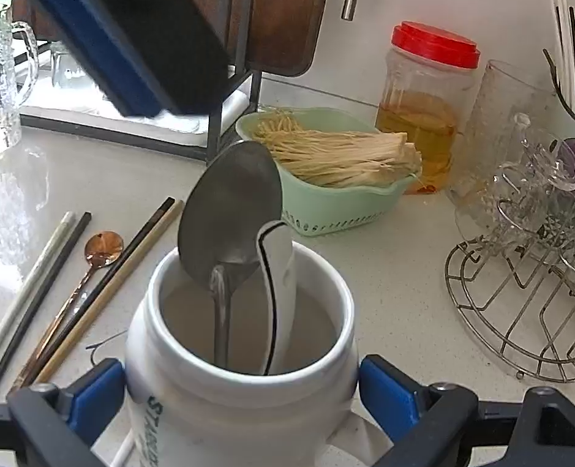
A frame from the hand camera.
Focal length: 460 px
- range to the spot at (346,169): 34.8 centimeters
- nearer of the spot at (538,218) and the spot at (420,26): the spot at (538,218)
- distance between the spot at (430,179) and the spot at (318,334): 36.5 centimeters
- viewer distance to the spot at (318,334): 14.8 centimeters
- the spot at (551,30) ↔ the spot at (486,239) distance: 25.6 centimeters
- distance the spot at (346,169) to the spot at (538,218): 16.6 centimeters
